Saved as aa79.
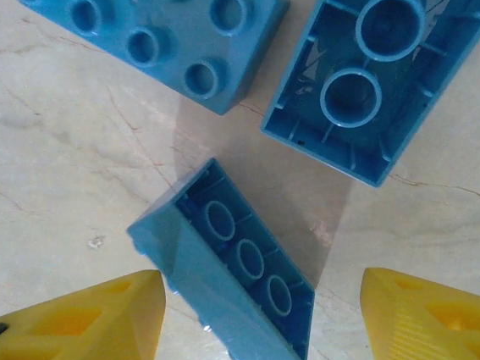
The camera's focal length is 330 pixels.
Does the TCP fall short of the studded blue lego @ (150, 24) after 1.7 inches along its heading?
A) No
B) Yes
A
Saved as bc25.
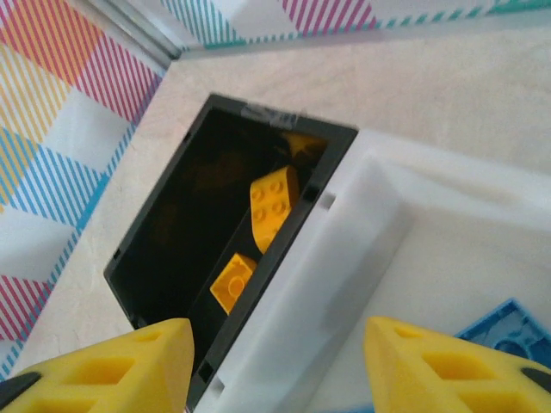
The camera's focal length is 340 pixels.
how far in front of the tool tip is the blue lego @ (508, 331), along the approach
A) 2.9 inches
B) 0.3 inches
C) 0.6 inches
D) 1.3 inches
D
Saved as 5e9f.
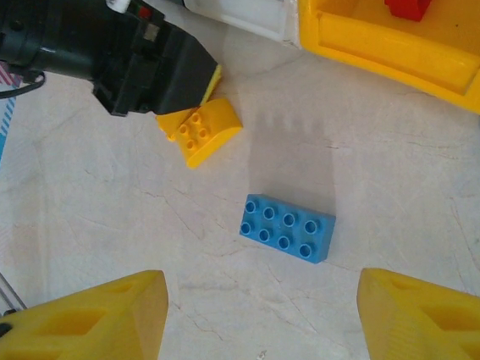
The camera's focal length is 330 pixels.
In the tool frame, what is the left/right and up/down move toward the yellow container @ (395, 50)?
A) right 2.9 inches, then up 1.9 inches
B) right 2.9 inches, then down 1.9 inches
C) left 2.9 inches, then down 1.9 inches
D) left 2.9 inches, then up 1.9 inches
A
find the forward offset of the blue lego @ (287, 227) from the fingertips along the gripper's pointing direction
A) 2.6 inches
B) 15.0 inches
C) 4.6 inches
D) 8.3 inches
C
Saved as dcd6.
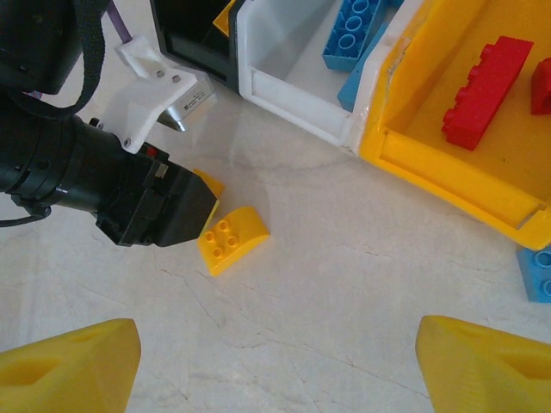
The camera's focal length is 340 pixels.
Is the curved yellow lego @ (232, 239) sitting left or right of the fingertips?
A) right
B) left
B
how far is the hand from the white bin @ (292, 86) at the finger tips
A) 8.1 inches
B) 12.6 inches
A
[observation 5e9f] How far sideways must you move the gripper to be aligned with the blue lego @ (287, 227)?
right 0.8 inches
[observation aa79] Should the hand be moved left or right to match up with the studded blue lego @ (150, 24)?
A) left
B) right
A
